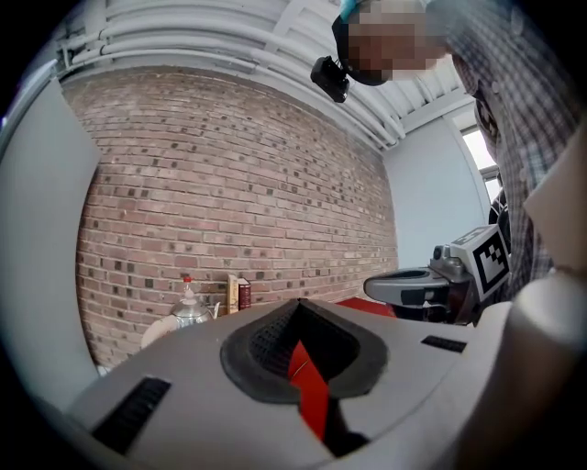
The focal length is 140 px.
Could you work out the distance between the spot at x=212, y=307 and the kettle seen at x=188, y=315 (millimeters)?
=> 371mm
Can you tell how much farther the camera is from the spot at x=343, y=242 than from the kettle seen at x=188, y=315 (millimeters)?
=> 773mm
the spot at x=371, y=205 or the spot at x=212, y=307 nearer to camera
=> the spot at x=212, y=307
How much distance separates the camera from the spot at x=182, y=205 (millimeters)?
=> 542mm
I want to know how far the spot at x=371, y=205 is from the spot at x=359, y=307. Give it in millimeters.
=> 996mm
